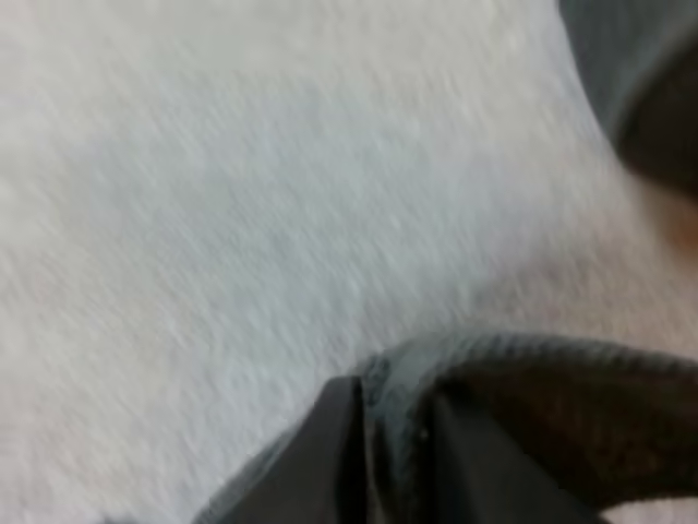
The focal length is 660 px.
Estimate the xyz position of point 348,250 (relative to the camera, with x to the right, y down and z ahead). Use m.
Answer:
(-0.003, -0.008, 0.252)

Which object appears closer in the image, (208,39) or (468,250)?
(468,250)

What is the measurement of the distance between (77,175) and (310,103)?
0.362ft

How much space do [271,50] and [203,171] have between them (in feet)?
0.188

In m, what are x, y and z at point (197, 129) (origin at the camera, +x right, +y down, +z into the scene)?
(-0.067, -0.060, 0.280)

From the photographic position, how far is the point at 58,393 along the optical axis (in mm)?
278

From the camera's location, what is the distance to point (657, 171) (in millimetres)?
222

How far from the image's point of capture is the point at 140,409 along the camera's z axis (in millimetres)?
266

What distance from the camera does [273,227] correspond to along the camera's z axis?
26.3 cm

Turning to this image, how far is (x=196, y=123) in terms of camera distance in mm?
281

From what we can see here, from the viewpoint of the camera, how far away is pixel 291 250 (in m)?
0.259

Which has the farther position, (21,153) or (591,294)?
(21,153)

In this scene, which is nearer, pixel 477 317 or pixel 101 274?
pixel 477 317

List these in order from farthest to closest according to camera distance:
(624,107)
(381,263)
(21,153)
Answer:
(21,153)
(381,263)
(624,107)

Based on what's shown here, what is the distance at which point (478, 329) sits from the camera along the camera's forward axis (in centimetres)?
23.4

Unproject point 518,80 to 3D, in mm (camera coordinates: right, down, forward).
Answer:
(59, -70, 244)

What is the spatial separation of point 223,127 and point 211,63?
0.029m

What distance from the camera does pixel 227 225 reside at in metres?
0.269

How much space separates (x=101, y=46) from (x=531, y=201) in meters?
0.203

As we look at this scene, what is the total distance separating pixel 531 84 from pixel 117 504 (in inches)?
8.83

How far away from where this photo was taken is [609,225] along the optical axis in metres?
0.227

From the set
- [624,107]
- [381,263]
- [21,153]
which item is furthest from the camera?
[21,153]

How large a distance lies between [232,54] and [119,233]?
8.9 cm
